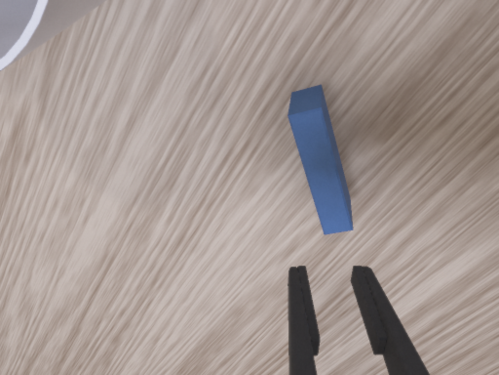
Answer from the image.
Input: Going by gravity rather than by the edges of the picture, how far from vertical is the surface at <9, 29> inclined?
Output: approximately 4 degrees
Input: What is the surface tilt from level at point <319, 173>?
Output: approximately 0 degrees
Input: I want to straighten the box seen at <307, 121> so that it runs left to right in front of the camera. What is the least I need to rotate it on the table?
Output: approximately 71 degrees
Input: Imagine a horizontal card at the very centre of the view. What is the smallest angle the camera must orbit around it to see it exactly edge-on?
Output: approximately 56 degrees
